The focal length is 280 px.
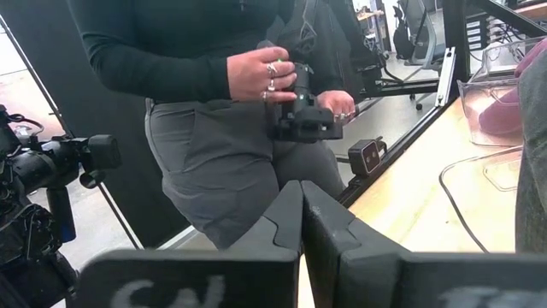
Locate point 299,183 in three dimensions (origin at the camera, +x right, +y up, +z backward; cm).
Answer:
(1.0, -1.0, -10.4)

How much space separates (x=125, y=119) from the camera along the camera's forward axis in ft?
6.241

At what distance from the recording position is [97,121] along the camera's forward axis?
1.797 m

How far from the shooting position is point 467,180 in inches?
15.12

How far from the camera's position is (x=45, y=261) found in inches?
15.48

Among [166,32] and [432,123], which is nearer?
[166,32]

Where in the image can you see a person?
[231, 111]

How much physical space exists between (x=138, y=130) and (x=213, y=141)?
166.0 cm

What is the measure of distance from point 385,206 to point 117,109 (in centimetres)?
194.5

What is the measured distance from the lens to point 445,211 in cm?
34.4

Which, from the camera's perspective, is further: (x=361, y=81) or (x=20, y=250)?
(x=361, y=81)

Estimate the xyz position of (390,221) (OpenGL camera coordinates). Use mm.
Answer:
(153, -86, -364)

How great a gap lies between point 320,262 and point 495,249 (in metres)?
0.294

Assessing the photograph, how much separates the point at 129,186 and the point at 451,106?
199.7cm

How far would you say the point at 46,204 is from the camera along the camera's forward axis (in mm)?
420

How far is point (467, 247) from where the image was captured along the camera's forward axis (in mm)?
286

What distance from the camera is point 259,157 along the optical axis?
592 millimetres

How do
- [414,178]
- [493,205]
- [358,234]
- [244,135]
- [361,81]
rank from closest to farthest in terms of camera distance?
[358,234] → [493,205] → [414,178] → [244,135] → [361,81]
